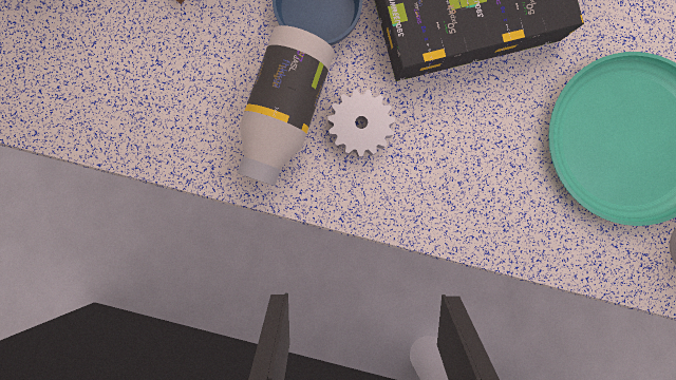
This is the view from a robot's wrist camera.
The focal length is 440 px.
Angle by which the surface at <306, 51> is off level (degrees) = 19 deg
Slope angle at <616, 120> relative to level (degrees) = 0 deg
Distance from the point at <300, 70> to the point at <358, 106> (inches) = 2.3 inches
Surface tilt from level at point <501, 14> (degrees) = 0 deg
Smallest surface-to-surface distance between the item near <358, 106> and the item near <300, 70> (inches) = 0.5 inches
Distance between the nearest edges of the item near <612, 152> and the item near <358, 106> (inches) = 4.9 inches
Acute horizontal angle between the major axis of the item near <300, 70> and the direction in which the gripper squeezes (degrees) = 72 deg
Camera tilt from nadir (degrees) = 3 deg
